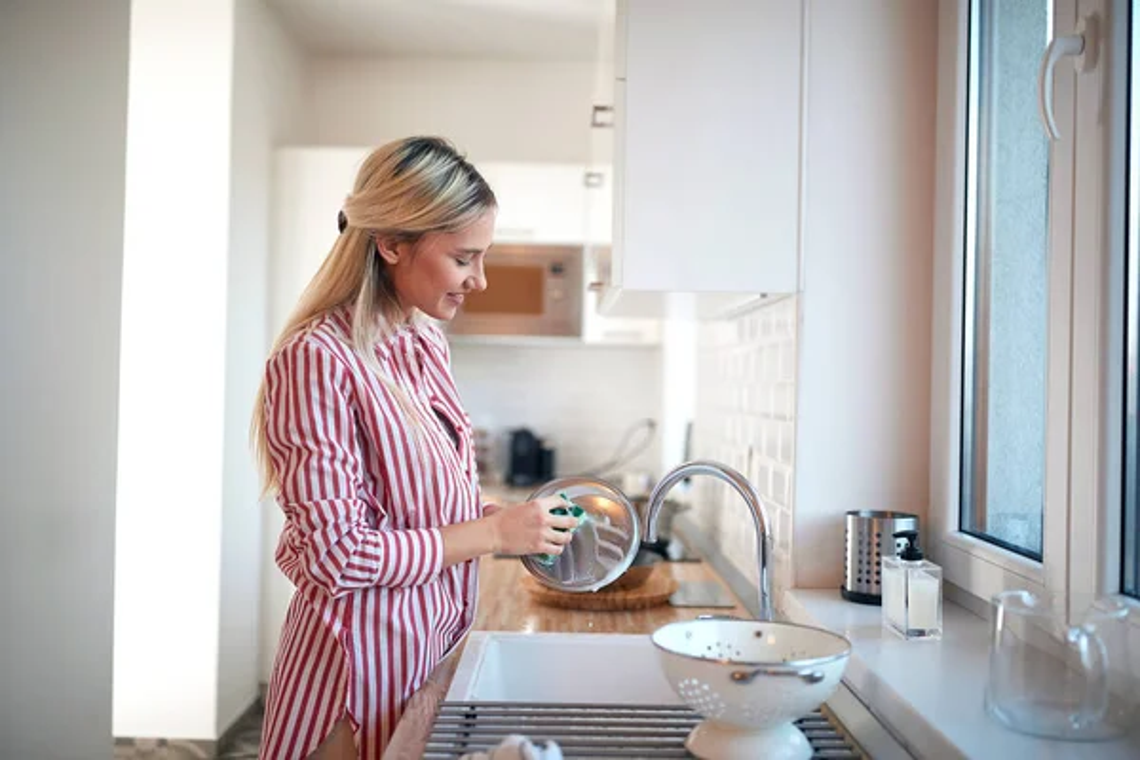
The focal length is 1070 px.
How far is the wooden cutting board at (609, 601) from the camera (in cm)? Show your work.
Edges: (528, 595), (677, 586)
Physical span ~ 29.2 cm
Span in the image = sqrt((677 - 528)**2 + (595 - 586)**2) = 149 px
Distance from the camera = focal length * physical span / span in the image = 1070 * 29.2 / 149 = 209.7 cm
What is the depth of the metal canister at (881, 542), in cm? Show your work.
Edges: (879, 509), (879, 605)
Physical span ~ 15.8 cm
Span in the image = 605 - 509 = 96 px
Distance from the camera = focal length * physical span / span in the image = 1070 * 15.8 / 96 = 176.1 cm
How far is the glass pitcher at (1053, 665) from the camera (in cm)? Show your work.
Edges: (988, 665), (1139, 665)
Physical span ~ 15.7 cm
Span in the image = 1139 - 988 = 151 px
Distance from the camera = focal length * physical span / span in the image = 1070 * 15.7 / 151 = 111.3 cm
